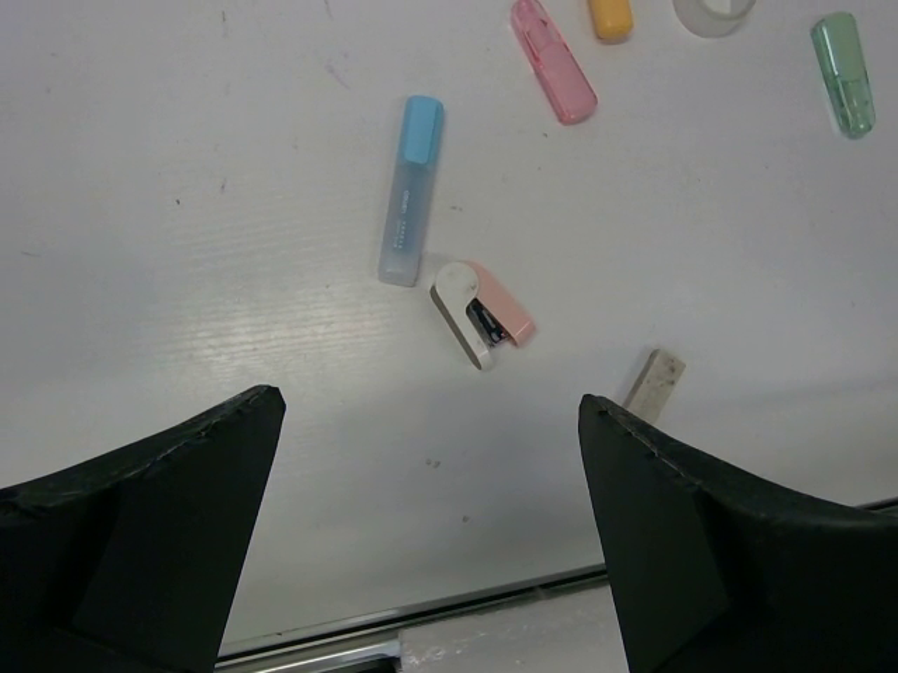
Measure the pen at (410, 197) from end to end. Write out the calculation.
Real size ≈ 11.5 cm
Endpoints: (396, 283), (427, 96)
Apparent size = √((427 - 396)² + (283 - 96)²) = 190 px
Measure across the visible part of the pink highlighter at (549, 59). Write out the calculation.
Real size ≈ 2.5 cm
Endpoints: (534, 68), (569, 50)
Apparent size = √((569 - 534)² + (68 - 50)²) = 39 px
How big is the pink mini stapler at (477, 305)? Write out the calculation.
Real size ≈ 5.7 cm
Endpoints: (448, 263), (502, 341)
Apparent size = √((502 - 448)² + (341 - 263)²) = 95 px
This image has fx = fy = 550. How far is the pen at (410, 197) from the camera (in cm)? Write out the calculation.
Depth = focal length × real size / apparent size = 550 × 11.5 / 190 = 33.3 cm
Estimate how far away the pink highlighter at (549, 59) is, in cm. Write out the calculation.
Depth = focal length × real size / apparent size = 550 × 2.5 / 39 = 35.3 cm
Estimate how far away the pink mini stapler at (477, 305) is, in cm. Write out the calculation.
Depth = focal length × real size / apparent size = 550 × 5.7 / 95 = 33.0 cm
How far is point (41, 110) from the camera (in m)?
0.32
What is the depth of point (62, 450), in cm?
31.4
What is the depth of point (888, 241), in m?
0.39
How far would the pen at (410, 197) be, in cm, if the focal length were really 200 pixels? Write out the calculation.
Depth = focal length × real size / apparent size = 200 × 11.5 / 190 = 12.1 cm
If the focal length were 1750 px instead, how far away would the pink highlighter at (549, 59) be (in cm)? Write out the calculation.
Depth = focal length × real size / apparent size = 1750 × 2.5 / 39 = 112.2 cm
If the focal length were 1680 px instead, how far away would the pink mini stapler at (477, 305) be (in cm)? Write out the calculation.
Depth = focal length × real size / apparent size = 1680 × 5.7 / 95 = 100.8 cm
